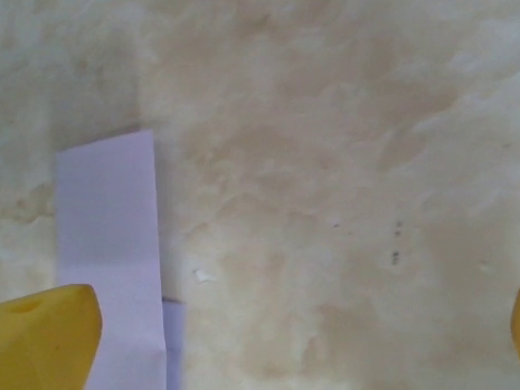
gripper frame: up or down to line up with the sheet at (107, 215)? Down.
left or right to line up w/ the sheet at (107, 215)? Left.
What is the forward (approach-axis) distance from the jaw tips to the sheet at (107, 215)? Approximately 6.9 in.
